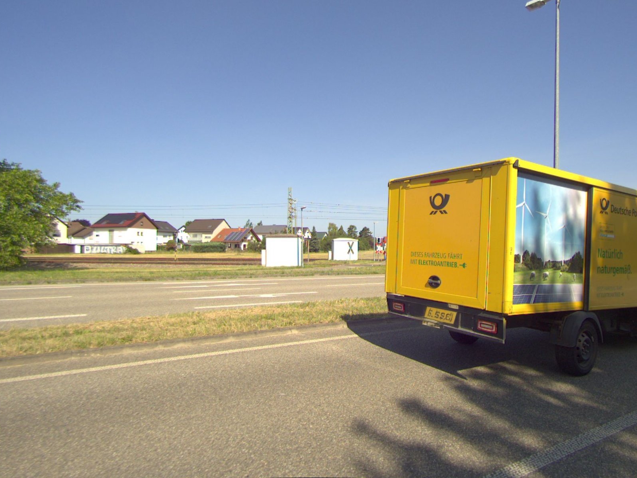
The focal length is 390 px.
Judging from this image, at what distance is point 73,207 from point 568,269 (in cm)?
3374

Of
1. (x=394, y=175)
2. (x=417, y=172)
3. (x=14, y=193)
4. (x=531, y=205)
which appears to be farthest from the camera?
(x=14, y=193)

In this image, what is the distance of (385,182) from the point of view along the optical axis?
3.66m

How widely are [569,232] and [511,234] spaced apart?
1039 millimetres

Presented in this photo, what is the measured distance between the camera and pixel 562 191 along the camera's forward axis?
170 inches

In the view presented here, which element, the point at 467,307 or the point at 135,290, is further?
the point at 135,290

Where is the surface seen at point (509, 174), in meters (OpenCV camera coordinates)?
(1.89, -0.62, 3.91)

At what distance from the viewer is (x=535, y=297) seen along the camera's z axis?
4.05 m

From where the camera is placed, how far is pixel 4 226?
2328cm

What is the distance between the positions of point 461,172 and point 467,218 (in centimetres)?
40

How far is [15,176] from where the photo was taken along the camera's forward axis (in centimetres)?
2636

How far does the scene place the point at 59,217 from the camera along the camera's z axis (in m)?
29.0

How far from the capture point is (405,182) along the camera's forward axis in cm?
350

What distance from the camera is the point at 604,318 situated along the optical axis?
16.6ft

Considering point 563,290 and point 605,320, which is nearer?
point 563,290

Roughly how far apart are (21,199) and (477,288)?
1209 inches

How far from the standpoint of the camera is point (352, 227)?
161 inches

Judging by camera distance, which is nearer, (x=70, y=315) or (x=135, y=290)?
(x=70, y=315)

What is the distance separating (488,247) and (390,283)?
1.02 meters

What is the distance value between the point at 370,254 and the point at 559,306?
2224 millimetres

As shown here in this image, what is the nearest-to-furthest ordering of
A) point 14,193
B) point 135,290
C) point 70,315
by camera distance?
point 70,315 → point 135,290 → point 14,193

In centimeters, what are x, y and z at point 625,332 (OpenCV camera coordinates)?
(432, 126, 554)

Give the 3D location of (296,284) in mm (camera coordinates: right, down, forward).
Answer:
(-863, 1711, 15489)
